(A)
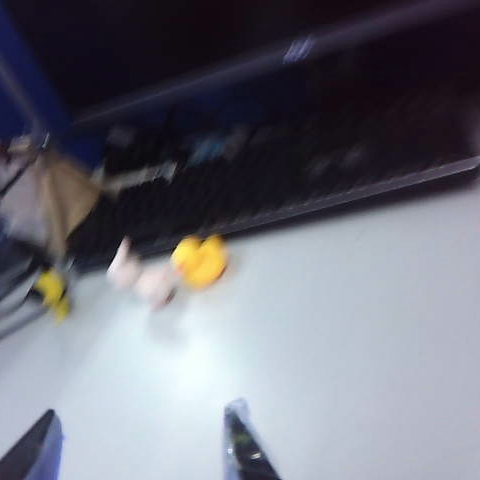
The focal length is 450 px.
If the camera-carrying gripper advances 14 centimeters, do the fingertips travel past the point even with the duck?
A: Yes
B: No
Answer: B
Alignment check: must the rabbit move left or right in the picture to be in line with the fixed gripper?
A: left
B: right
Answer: B
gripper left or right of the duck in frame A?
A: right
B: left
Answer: B
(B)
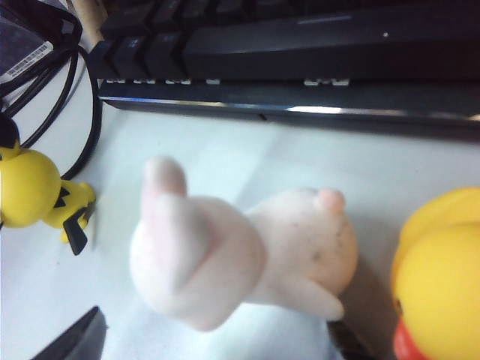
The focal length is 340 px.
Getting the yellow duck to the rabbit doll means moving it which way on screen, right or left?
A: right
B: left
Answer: B
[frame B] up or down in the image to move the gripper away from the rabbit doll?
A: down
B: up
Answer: A
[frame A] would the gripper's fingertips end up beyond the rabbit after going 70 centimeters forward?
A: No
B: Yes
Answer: B
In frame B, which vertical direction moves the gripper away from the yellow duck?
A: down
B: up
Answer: A
